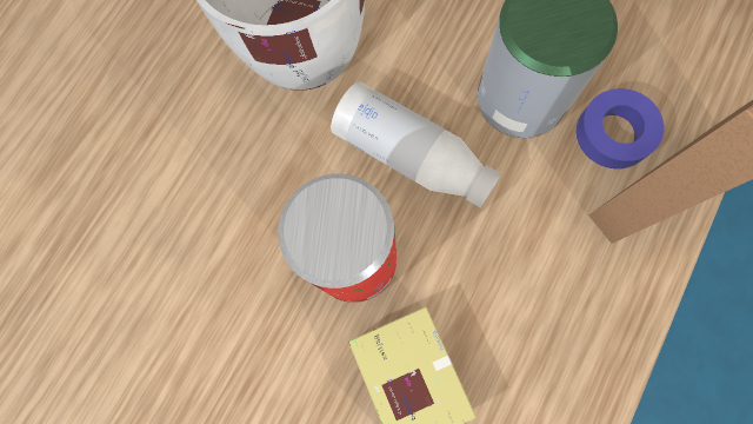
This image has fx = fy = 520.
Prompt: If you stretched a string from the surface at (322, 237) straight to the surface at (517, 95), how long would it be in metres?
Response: 0.174 m

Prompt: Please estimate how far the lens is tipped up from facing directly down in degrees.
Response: 14°

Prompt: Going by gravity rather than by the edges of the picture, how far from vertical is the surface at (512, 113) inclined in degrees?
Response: 0°

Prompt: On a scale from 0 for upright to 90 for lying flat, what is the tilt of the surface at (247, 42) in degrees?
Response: 1°

